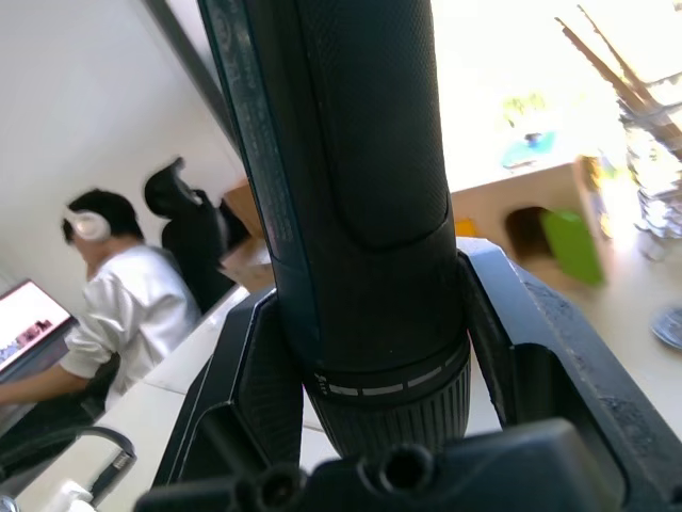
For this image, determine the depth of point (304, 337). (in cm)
approx. 7.6 centimeters
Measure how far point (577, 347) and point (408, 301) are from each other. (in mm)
approx. 26 millimeters
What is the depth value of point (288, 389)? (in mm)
approx. 79 millimeters
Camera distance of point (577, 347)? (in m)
approx. 0.058 meters
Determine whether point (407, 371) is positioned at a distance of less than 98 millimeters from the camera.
yes
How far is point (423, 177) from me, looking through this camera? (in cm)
approx. 6.6 centimeters
